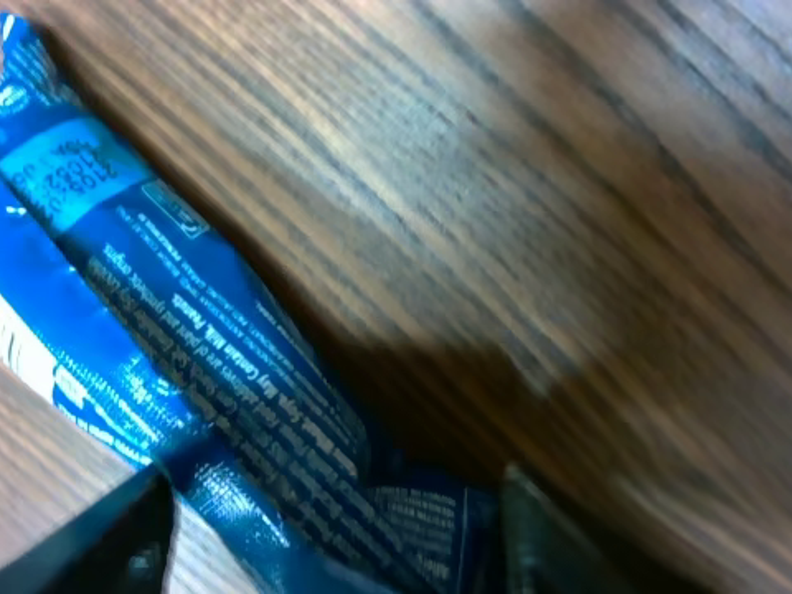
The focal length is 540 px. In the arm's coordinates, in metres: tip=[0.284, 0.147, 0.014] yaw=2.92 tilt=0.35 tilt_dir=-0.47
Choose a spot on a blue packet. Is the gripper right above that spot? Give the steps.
Blue packet: at (48, 238)
Going straight down, the gripper lands at: (333, 491)
Error right in the picture ≈ -0.057 m
Error up in the picture ≈ 0.042 m
Picture right, in the arm's axes = (cos(yaw), sin(yaw)) = (cos(2.92), sin(2.92)) = (-0.976, 0.220)
Picture up, in the arm's axes = (-sin(yaw), cos(yaw)) = (-0.220, -0.976)
Move = error right · picture right + error up · picture up = -0.057 · (-0.976, 0.220) + 0.042 · (-0.220, -0.976) = (0.046, -0.054) m
Goal = tip + move = (0.284, 0.147) + (0.046, -0.054) = (0.330, 0.093) m
Length of the move = √(0.046² + (-0.054)²) = 0.071 m
Lined up (within 0.02 m)? 0.071 ≥ 0.02, so no
